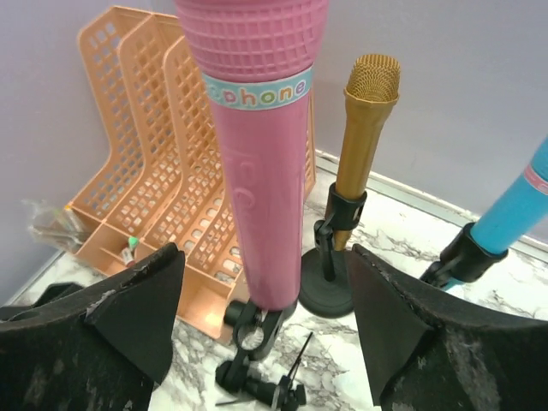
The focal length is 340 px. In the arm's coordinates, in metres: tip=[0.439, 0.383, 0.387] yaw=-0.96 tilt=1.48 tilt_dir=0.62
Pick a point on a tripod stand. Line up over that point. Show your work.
Tripod stand: pixel (261, 330)
Spot straight below the gripper: (266, 261)
Error right in the picture ≈ -0.012 m
Error up in the picture ≈ -0.015 m
Picture right, in the arm's axes = (cos(yaw), sin(yaw)) = (cos(-0.96), sin(-0.96)) = (0.574, -0.819)
Picture up, in the arm's axes = (-sin(yaw), cos(yaw)) = (0.819, 0.574)
Move = error right · picture right + error up · picture up = -0.012 · (0.574, -0.819) + (-0.015) · (0.819, 0.574) = (-0.019, 0.001) m
New position = tip + move = (0.439, 0.383) + (-0.019, 0.001) = (0.420, 0.384) m
Distance to move = √((-0.019)² + 0.001²) = 0.019 m
Lined up already (within 0.02 m)? 0.019 < 0.02, so yes
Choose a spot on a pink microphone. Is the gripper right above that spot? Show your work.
Pink microphone: pixel (256, 145)
Spot straight below the gripper: (266, 261)
Error right in the picture ≈ 0.005 m (measured parallel to the ground, though from here the point appears left of the landing spot)
Error up in the picture ≈ 0.012 m
Picture right, in the arm's axes = (cos(yaw), sin(yaw)) = (cos(-0.96), sin(-0.96)) = (0.574, -0.819)
Picture up, in the arm's axes = (-sin(yaw), cos(yaw)) = (0.819, 0.574)
Move = error right · picture right + error up · picture up = 0.005 · (0.574, -0.819) + 0.012 · (0.819, 0.574) = (0.013, 0.003) m
New position = tip + move = (0.439, 0.383) + (0.013, 0.003) = (0.452, 0.386) m
Distance to move = √(0.013² + 0.003²) = 0.013 m
Lined up (within 0.02 m)? 0.013 < 0.02, so yes
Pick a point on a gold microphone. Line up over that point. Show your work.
Gold microphone: pixel (363, 128)
Spot straight below the gripper: (266, 261)
Error right in the picture ≈ 0.078 m
Error up in the picture ≈ 0.170 m
Picture right, in the arm's axes = (cos(yaw), sin(yaw)) = (cos(-0.96), sin(-0.96)) = (0.574, -0.819)
Picture up, in the arm's axes = (-sin(yaw), cos(yaw)) = (0.819, 0.574)
Move = error right · picture right + error up · picture up = 0.078 · (0.574, -0.819) + 0.170 · (0.819, 0.574) = (0.184, 0.034) m
New position = tip + move = (0.439, 0.383) + (0.184, 0.034) = (0.623, 0.417) m
Distance to move = √(0.184² + 0.034²) = 0.187 m
Lined up already (within 0.02 m)? 0.187 ≥ 0.02, so no
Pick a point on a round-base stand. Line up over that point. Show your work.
Round-base stand: pixel (325, 295)
Spot straight below the gripper: (266, 261)
Error right in the picture ≈ 0.038 m
Error up in the picture ≈ 0.104 m (measured parallel to the ground, though from here the point appears below the landing spot)
Picture right, in the arm's axes = (cos(yaw), sin(yaw)) = (cos(-0.96), sin(-0.96)) = (0.574, -0.819)
Picture up, in the arm's axes = (-sin(yaw), cos(yaw)) = (0.819, 0.574)
Move = error right · picture right + error up · picture up = 0.038 · (0.574, -0.819) + 0.104 · (0.819, 0.574) = (0.107, 0.029) m
New position = tip + move = (0.439, 0.383) + (0.107, 0.029) = (0.546, 0.412) m
Distance to move = √(0.107² + 0.029²) = 0.111 m
Lined up already (within 0.02 m)? 0.111 ≥ 0.02, so no
